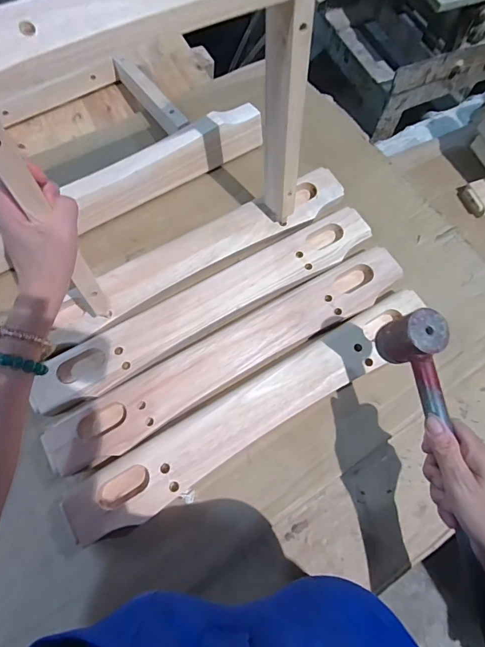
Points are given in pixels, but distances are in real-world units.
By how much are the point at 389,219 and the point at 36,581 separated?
0.649 meters

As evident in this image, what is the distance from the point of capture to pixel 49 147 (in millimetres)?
682

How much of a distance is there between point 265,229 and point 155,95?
0.292 meters

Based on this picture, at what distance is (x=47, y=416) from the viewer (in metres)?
0.490

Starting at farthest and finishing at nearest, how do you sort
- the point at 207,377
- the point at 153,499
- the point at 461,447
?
the point at 207,377 → the point at 153,499 → the point at 461,447

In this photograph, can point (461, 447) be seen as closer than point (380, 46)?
Yes

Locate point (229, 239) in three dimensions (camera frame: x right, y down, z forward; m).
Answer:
(-0.018, -0.118, 0.561)

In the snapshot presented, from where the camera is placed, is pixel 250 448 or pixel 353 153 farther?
pixel 353 153

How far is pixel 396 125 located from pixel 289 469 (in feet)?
2.309

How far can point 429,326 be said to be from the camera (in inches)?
14.68

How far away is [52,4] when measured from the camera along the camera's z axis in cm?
27.3

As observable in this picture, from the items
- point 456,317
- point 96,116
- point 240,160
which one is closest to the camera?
point 456,317

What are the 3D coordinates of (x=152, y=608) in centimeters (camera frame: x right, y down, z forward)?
(-6.0, 18.9, 27.1)

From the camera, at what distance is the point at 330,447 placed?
0.480m

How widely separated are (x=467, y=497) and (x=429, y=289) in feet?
1.037

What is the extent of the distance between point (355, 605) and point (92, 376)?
1.192 feet

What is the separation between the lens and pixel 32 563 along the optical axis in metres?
0.446

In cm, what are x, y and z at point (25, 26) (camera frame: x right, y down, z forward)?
(-14.4, -19.8, 26.5)

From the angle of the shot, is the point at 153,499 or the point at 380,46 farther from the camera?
the point at 380,46

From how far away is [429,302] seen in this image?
0.552 metres

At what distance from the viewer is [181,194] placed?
60.0cm

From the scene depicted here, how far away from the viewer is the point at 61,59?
2.203 feet
